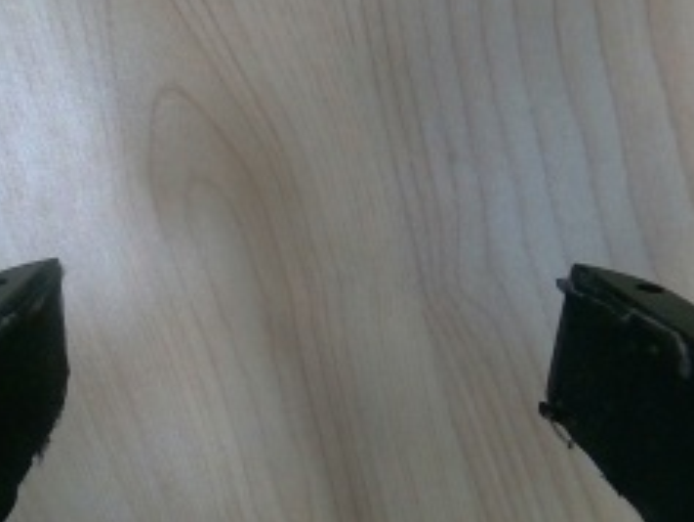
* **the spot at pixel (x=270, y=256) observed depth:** 0.156 m.
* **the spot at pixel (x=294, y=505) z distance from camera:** 0.176 m.
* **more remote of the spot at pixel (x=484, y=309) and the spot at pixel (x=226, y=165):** The spot at pixel (x=484, y=309).
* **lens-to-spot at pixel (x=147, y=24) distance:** 0.137 m.
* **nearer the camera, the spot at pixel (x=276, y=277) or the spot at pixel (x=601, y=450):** The spot at pixel (x=601, y=450).
